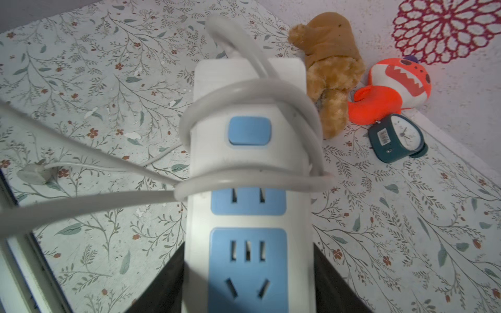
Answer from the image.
In top-left-origin pixel coordinates, would checking whether the y of the blue button located at (249, 129) exceeds the y of the power strip return true? no
Using screen coordinates where y increases downward, is the dy needed to move a cursor from the power strip to the blue button located at (249, 129) positive or negative? negative
If someone named the wrong side of the blue alarm clock for the blue button located at (249, 129) from the camera's view, which side would a correction say: right or left? left
If one person said the power strip is left of the blue alarm clock and another said the blue alarm clock is left of the power strip, which claim would be wrong, the first claim or the second claim? the second claim
Assuming identical actual sizes, which would cover more pixels: the power strip or the blue alarm clock? the power strip
